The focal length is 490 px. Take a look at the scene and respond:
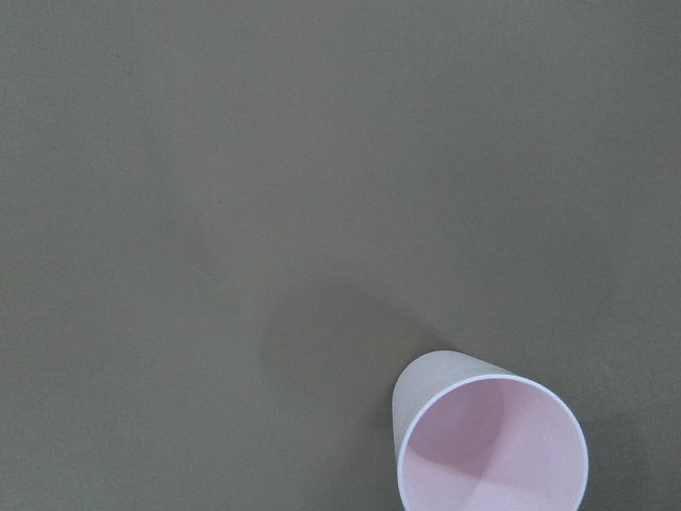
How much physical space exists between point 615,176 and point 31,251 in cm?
32.1

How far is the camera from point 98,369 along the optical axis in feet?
0.876

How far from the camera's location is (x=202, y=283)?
26.8 cm

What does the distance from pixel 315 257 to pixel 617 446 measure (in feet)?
0.672

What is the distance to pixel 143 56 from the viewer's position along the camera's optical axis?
26.1 centimetres

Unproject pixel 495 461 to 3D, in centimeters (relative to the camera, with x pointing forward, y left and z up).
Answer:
(25.5, -8.0, -10.5)

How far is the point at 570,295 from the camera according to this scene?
278mm

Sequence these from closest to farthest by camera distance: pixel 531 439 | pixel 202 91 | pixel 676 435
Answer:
1. pixel 531 439
2. pixel 202 91
3. pixel 676 435

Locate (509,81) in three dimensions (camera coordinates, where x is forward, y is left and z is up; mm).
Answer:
(271, -92, 97)

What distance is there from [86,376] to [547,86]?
0.974ft

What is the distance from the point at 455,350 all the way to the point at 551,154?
0.397 ft

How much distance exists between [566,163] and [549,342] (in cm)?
10.0

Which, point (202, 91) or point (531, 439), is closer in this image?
point (531, 439)

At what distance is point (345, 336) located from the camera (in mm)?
273

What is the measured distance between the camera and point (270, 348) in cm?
27.1

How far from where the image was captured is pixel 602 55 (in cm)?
27.3

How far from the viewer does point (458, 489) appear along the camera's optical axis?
0.822 feet

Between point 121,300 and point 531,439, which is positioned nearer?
point 531,439

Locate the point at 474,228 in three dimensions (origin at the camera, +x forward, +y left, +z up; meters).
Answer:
(0.274, -0.074, 0.017)

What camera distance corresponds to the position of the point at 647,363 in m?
0.282

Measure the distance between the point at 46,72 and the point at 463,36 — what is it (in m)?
0.223

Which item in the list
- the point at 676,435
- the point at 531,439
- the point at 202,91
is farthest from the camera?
the point at 676,435

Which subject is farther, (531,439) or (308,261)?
(308,261)
